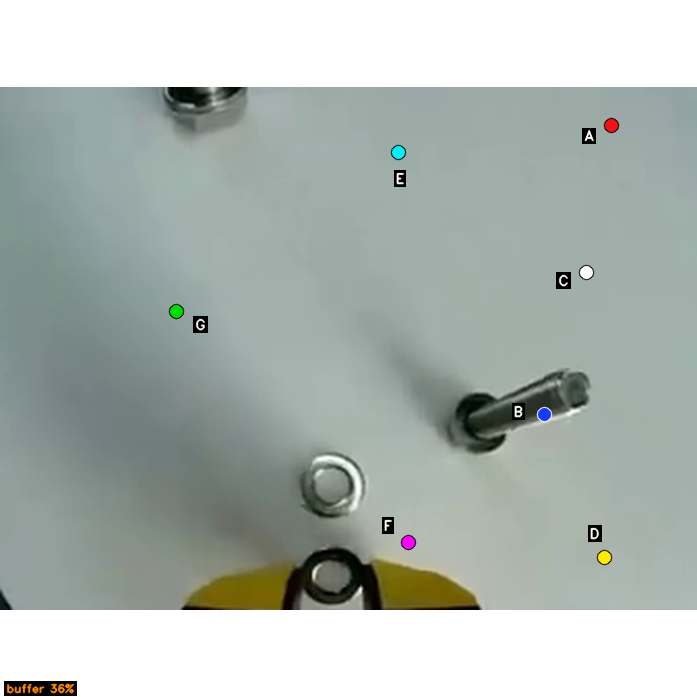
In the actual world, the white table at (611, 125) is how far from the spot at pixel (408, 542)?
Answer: ~10.3 inches
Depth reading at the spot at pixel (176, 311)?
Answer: ~5.7 inches
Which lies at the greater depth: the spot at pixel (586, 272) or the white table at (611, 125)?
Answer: the white table at (611, 125)
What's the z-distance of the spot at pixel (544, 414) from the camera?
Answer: ~3.8 inches
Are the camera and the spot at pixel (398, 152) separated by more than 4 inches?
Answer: yes
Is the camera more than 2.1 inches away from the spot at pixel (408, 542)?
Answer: yes
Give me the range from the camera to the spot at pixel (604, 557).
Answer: ~5.3 inches
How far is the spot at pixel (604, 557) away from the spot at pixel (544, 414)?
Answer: ~3.6 inches
